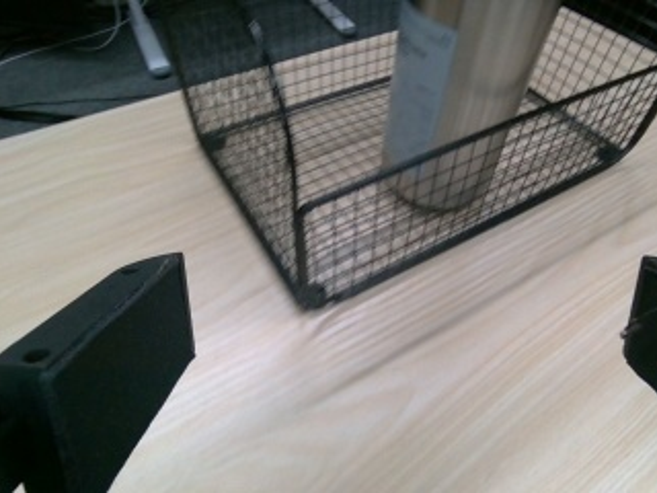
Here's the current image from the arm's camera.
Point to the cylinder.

x=467, y=93

